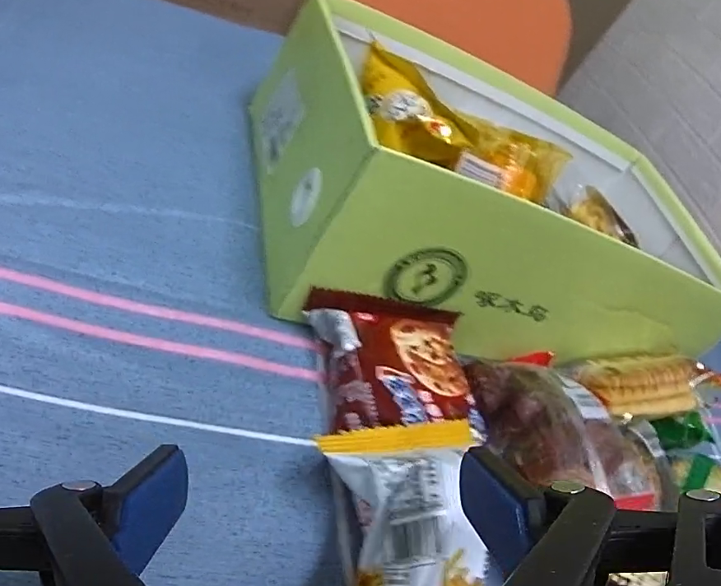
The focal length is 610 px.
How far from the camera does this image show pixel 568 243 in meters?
0.251

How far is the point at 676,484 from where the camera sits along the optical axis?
287mm

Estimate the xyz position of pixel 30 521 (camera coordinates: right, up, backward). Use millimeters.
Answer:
(-53, -36, -83)

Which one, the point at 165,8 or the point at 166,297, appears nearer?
the point at 166,297

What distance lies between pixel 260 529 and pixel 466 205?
0.445 feet

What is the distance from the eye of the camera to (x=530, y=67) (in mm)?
780

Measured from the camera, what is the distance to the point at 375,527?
0.179m

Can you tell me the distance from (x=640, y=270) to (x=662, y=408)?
0.259 ft

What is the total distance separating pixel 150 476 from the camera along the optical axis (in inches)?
4.48

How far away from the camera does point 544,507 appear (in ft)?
0.339

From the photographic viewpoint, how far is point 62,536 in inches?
3.04

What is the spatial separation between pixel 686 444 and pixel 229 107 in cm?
33.2

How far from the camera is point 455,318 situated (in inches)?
10.65

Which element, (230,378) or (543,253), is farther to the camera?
(543,253)

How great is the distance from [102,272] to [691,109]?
3.247 feet

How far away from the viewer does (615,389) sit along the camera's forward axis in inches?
11.35

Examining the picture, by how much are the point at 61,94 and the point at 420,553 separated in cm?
26.8

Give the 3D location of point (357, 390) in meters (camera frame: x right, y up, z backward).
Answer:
(-0.001, -0.035, -0.220)

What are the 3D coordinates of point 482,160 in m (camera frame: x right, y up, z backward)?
(0.058, 0.063, -0.285)

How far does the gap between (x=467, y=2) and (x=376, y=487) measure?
0.691 meters

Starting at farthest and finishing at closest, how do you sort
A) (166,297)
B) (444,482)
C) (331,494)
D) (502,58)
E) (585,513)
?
(502,58), (166,297), (331,494), (444,482), (585,513)

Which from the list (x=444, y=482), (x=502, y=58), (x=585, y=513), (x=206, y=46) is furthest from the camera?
(x=502, y=58)

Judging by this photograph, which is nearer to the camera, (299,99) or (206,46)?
(299,99)
